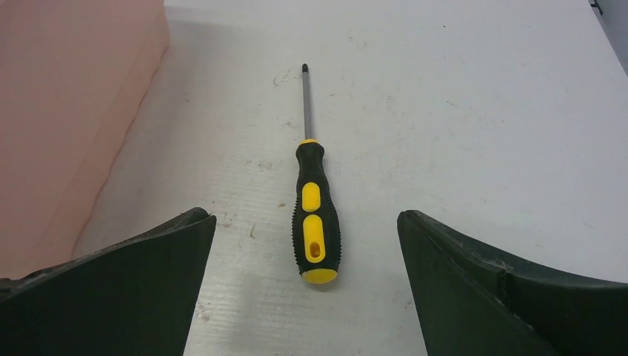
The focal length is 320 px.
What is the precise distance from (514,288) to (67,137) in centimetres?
22.1

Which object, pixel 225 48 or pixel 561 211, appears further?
pixel 225 48

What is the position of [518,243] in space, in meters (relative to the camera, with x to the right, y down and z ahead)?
(0.144, 0.046, 0.221)

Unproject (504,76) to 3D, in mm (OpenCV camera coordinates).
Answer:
(186, -98, 306)

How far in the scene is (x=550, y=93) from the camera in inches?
11.67

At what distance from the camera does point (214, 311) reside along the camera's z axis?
19.3cm

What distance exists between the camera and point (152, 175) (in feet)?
0.785

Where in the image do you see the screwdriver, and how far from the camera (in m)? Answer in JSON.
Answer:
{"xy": [310, 178], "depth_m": 0.218}

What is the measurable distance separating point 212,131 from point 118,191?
8.2 cm

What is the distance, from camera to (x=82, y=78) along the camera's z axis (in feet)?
0.610

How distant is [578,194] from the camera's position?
0.242 metres

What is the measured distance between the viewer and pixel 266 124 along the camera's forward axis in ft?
0.876

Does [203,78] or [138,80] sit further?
[203,78]

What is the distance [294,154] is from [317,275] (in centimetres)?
10.2

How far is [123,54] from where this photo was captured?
0.227 metres

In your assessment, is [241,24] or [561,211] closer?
[561,211]

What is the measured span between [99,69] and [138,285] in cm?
17.3

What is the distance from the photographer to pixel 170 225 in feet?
0.404
